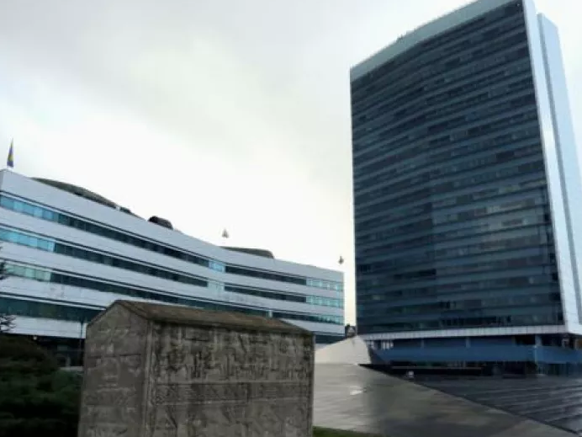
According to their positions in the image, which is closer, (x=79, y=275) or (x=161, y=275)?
(x=79, y=275)

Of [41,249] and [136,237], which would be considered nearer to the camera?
[41,249]

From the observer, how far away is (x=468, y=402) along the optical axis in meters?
25.0

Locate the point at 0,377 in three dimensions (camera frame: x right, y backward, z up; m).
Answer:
(-8.16, -13.99, -4.47)

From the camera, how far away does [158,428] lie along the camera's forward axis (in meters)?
8.27

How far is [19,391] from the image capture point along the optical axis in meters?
11.8

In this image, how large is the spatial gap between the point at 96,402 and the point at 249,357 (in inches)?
116

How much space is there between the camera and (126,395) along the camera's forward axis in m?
8.56

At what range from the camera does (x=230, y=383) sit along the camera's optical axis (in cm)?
948

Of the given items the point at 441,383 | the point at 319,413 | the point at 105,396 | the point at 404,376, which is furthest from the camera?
the point at 404,376

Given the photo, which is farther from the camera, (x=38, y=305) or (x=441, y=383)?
(x=38, y=305)

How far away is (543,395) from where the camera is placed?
3349cm

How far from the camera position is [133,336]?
866 centimetres

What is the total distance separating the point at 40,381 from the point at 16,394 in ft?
7.08

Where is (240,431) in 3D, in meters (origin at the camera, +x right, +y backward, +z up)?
(-0.96, -9.53, -4.09)

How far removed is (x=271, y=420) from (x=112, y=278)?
5862 cm

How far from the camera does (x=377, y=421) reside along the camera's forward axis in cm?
1900

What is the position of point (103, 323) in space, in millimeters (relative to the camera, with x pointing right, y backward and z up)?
(-3567, -9452, -1999)

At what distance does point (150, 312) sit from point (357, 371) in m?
43.5

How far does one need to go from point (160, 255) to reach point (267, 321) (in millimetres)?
65372

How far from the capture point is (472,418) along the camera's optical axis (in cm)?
1970

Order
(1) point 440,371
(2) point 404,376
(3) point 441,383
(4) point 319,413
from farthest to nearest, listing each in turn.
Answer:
(1) point 440,371
(2) point 404,376
(3) point 441,383
(4) point 319,413

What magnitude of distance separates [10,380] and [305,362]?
27.1 ft
